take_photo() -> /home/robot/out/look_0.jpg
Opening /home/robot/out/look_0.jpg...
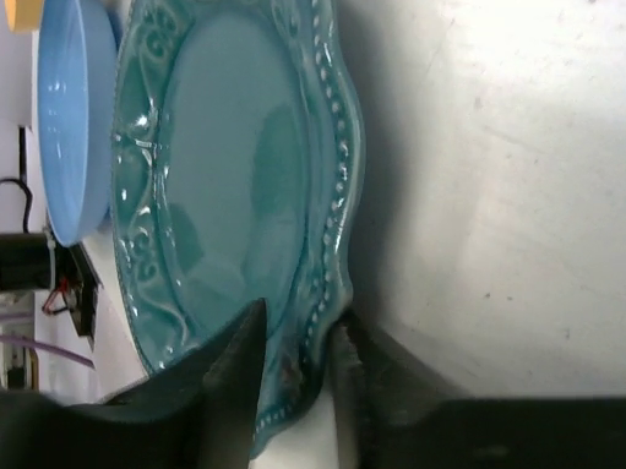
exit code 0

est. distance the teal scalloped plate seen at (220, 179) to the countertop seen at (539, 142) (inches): 5
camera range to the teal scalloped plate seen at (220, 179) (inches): 8
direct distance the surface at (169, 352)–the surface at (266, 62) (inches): 5
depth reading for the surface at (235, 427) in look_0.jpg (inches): 4
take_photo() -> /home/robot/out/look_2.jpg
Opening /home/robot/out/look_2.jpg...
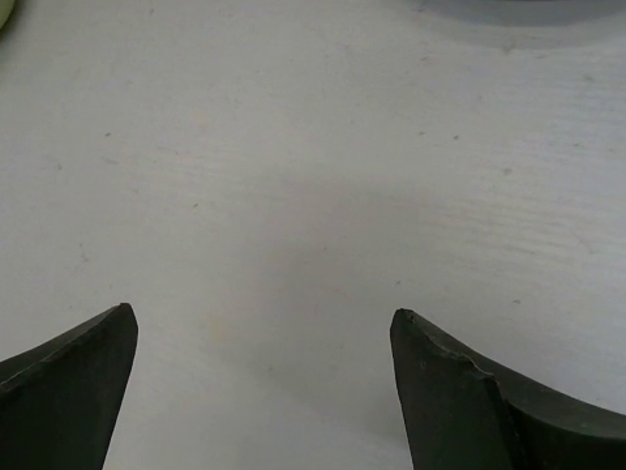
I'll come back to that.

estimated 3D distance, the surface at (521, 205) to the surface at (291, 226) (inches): 4
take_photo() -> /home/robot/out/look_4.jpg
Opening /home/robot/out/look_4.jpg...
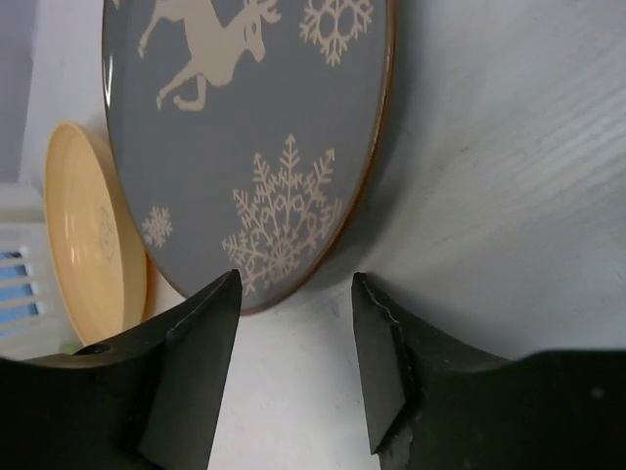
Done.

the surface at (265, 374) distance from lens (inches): 8
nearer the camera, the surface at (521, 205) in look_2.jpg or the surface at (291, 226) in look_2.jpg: surface at (521, 205) in look_2.jpg
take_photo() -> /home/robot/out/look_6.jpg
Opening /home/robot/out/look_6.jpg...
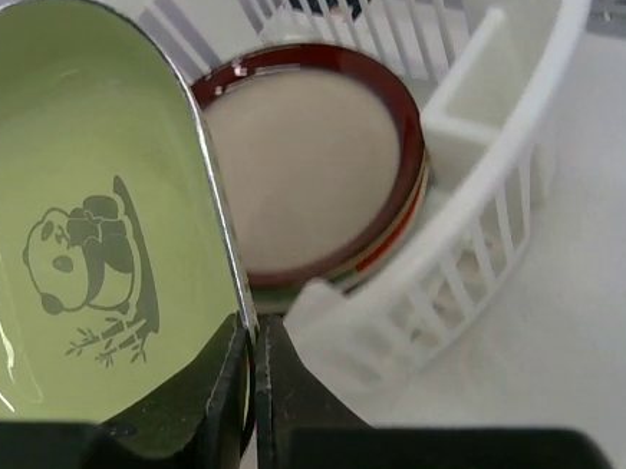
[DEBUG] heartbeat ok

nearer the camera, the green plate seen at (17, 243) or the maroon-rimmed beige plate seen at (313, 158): green plate
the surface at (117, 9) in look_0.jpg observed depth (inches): 13
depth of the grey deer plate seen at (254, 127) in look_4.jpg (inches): 7
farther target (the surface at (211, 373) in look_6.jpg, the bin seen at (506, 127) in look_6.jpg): bin seen at (506, 127) in look_6.jpg
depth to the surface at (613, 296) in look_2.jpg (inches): 7
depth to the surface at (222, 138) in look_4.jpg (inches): 7
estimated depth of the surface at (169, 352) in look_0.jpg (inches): 9
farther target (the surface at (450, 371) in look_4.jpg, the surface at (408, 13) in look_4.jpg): surface at (408, 13) in look_4.jpg
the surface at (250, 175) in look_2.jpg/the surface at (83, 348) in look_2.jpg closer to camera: surface at (83, 348) in look_2.jpg
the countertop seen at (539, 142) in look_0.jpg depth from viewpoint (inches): 4
